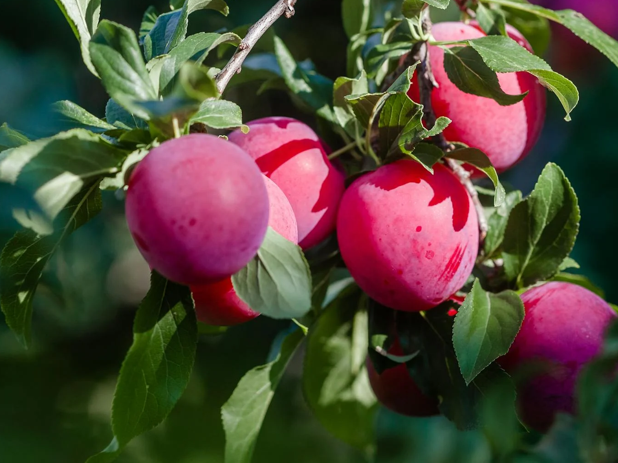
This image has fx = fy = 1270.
Prompt: Determine whether the cluster of plums is wider than 70 millimeters. Return a boolean.
Response: true

Prompt: What's the biggest dimension of the green leaf at pixel (153, 366) in mm? Tell me briefly.
Response: Maybe 49 millimeters.

Prompt: Please give distance of the cluster of plums at pixel (369, 224) from the green leaf at pixel (153, 366). In mm, please. Tell me briefly.
Response: 66 millimeters

